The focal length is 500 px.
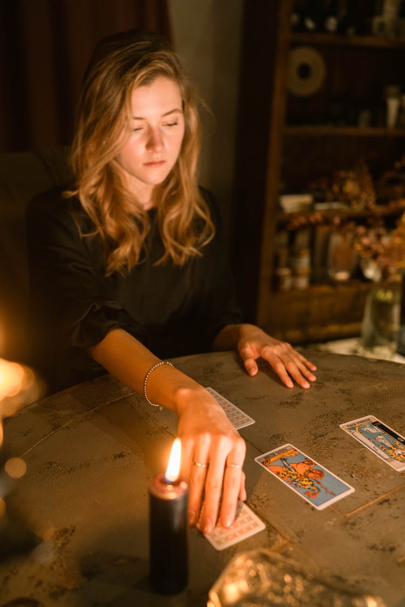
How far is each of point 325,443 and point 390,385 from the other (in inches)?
12.2

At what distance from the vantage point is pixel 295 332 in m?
3.10

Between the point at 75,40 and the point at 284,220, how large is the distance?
4.73ft

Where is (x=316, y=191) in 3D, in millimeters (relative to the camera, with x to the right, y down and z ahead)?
(731, -719, 3193)

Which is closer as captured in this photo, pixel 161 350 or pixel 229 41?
pixel 161 350

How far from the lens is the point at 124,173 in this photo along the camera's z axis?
154 centimetres

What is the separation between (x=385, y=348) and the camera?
2480 mm

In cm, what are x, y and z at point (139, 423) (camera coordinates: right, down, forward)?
(-13, 24, 100)

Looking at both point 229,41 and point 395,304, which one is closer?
point 395,304

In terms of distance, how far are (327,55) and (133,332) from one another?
2.50m

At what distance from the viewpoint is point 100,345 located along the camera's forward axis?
45.8 inches

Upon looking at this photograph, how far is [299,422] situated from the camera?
1.01 metres

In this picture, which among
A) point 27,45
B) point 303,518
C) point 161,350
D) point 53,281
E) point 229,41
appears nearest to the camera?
point 303,518

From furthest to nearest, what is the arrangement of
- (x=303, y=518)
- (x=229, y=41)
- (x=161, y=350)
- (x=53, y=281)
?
(x=229, y=41), (x=161, y=350), (x=53, y=281), (x=303, y=518)

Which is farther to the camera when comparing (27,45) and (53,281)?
(27,45)

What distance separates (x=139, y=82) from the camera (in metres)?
1.31

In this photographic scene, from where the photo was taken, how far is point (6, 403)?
1.39 meters

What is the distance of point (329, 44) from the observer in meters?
2.90

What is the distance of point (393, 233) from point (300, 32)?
1.15 metres

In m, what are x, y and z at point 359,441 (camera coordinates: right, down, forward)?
(0.30, 0.27, 0.96)

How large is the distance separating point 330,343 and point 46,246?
2.19m

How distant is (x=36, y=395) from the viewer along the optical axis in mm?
1603

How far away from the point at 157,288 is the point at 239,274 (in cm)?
159
